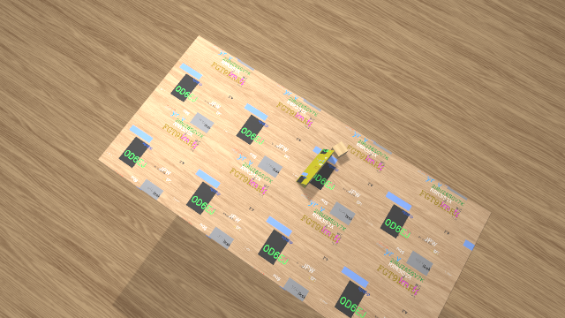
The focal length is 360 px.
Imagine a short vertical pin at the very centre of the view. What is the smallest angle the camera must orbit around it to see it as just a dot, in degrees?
14
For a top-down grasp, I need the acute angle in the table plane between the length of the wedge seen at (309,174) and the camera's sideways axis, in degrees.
50
